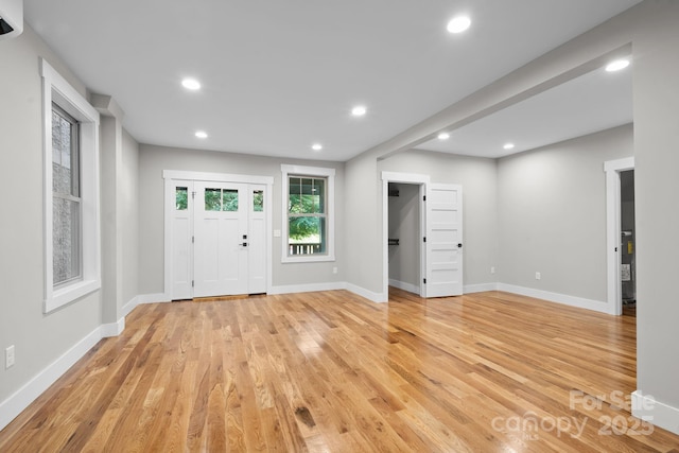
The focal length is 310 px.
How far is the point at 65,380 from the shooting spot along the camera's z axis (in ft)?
8.10

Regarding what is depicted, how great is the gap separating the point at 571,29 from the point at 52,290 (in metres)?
4.35

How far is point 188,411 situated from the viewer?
2.04 metres

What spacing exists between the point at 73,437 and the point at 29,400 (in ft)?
2.23

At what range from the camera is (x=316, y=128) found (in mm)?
4281

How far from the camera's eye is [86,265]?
10.6 feet

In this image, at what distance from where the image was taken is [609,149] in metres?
4.48

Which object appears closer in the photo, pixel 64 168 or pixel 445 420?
pixel 445 420

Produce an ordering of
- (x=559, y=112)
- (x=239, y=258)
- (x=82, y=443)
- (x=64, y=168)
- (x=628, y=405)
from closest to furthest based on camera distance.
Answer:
(x=82, y=443), (x=628, y=405), (x=64, y=168), (x=559, y=112), (x=239, y=258)

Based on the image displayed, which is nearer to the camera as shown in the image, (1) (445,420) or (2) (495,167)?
(1) (445,420)

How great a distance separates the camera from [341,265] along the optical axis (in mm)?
6277

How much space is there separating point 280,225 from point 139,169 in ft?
8.11

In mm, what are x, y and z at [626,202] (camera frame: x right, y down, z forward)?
(4949, -421, 5324)

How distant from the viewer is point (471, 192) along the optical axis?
239 inches

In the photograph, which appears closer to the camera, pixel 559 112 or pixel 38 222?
pixel 38 222

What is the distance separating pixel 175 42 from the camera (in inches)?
92.3

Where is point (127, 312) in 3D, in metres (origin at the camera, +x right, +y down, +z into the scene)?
(-3.00, 1.22, 4.37)

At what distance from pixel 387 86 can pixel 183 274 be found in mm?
4431

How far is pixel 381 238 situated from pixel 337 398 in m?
3.27

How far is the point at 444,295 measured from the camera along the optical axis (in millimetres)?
5621

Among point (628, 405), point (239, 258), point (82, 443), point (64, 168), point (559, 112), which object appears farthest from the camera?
point (239, 258)

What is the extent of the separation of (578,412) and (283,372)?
2.11 m

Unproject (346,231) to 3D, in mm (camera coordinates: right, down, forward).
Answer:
(139, 107, 6242)
